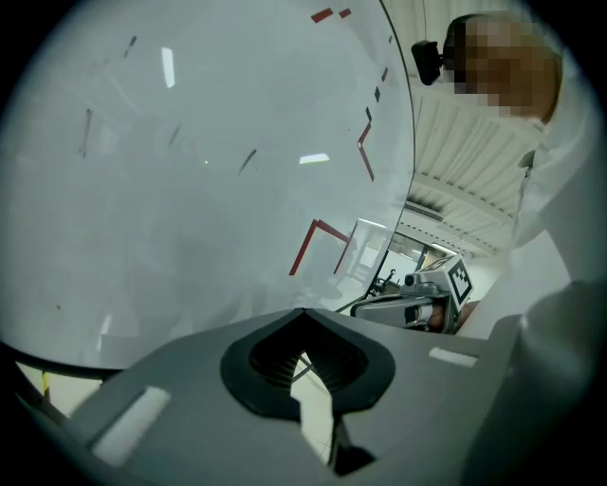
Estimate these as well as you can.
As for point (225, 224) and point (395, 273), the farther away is point (395, 273).
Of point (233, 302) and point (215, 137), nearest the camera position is point (215, 137).
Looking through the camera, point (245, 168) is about 9.7 centimeters away.
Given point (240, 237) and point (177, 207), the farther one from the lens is point (240, 237).
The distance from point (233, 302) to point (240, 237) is 7.2 centimeters.
